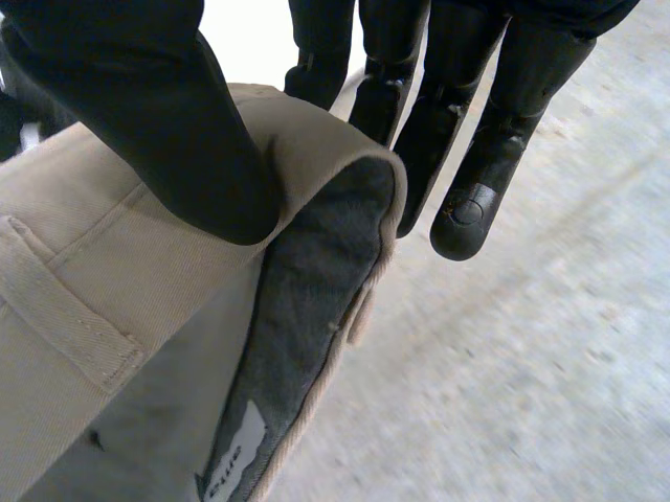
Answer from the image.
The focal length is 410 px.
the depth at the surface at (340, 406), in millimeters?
693 mm
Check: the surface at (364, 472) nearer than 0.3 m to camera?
no
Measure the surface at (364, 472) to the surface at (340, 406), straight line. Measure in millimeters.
106 mm
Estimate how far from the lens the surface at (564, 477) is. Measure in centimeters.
54.1 cm
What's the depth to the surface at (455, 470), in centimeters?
59.3 cm
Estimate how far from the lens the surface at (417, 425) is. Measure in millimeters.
636 mm
